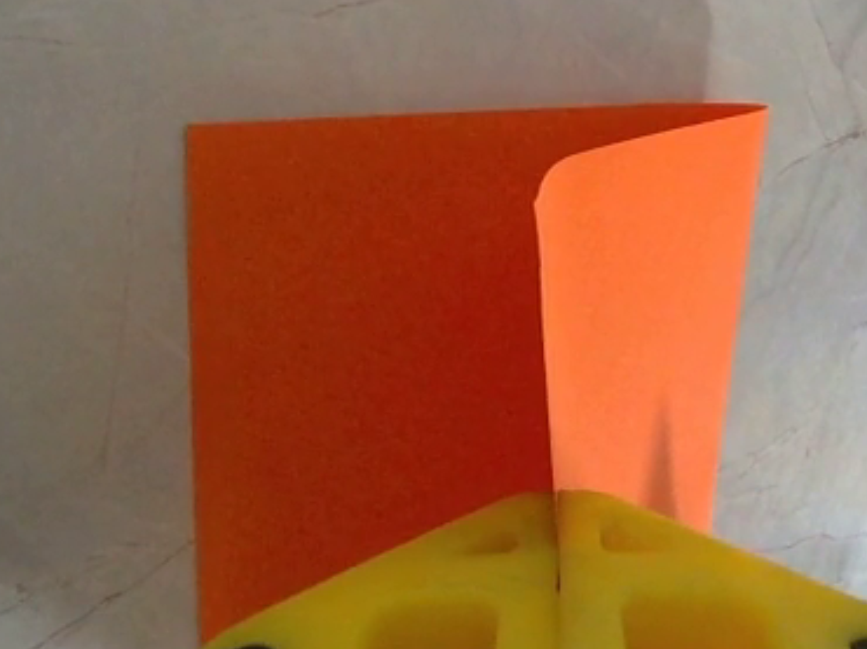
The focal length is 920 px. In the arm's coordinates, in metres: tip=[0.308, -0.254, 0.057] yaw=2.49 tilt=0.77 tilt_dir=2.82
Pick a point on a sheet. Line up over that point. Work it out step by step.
Sheet: pixel (364, 322)
Where the gripper would land: (370, 427)
Error right in the picture ≈ 0.000 m
Error up in the picture ≈ 0.014 m
Picture right, in the arm's axes = (cos(yaw), sin(yaw)) = (cos(2.49), sin(2.49)) = (-0.795, 0.606)
Picture up, in the arm's axes = (-sin(yaw), cos(yaw)) = (-0.606, -0.795)
Move = error right × picture right + error up × picture up = 0.000 × (-0.795, 0.606) + 0.014 × (-0.606, -0.795) = (-0.008, -0.011) m
Goal = tip + move = (0.308, -0.254) + (-0.008, -0.011) = (0.300, -0.265) m
Distance to move = √((-0.008)² + (-0.011)²) = 0.014 m
Lined up already (within 0.02 m)? 0.014 < 0.02, so yes
